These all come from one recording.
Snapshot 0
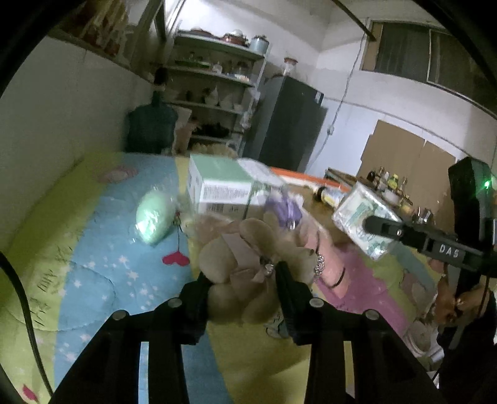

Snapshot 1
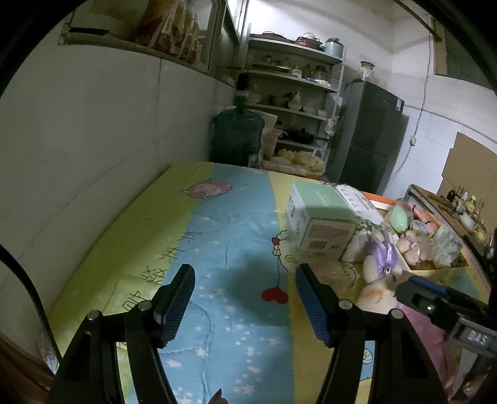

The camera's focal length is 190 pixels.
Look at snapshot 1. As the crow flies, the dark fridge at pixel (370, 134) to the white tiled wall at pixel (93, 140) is 84.3 in.
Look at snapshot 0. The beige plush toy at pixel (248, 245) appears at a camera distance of 4.5 in.
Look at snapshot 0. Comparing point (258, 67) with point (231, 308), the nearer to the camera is point (231, 308).
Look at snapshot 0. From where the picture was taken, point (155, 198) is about 7.1 in away.
